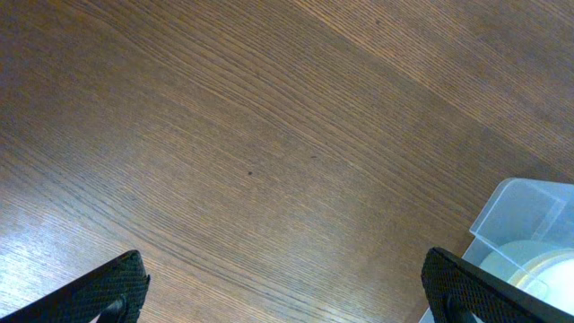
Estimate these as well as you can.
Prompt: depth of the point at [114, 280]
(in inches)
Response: about 3.1 inches

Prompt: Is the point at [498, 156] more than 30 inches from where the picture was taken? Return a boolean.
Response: false

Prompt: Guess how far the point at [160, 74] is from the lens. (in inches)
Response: about 10.5 inches

